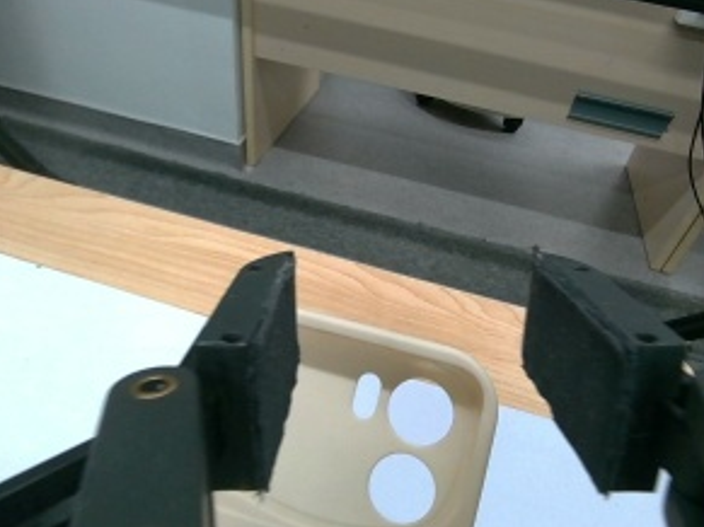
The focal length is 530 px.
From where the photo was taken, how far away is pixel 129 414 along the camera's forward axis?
0.062 m

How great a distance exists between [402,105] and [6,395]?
187.3 centimetres

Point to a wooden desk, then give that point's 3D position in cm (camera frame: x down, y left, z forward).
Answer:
[533, 44], at (-47.2, -39.1, 111.4)

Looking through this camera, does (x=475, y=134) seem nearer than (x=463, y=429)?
No

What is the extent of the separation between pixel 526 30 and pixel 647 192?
2.449 feet

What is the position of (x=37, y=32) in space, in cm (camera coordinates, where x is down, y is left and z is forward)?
(-62.0, 84.2, 141.8)

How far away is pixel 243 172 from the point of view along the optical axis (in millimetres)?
1541

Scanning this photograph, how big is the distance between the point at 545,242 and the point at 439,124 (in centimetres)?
66.2

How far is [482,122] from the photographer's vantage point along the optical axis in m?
1.932

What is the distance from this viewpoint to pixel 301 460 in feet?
0.482

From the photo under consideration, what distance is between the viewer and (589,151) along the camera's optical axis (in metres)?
1.853

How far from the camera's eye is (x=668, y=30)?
1.016 metres

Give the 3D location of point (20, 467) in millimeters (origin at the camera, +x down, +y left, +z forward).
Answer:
(85, 138, 222)

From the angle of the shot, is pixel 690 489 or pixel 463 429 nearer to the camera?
pixel 690 489

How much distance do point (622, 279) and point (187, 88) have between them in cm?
126.0

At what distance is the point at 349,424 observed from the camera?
0.148 metres

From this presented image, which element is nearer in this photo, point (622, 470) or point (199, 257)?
point (622, 470)

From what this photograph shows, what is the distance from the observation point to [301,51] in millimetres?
1286
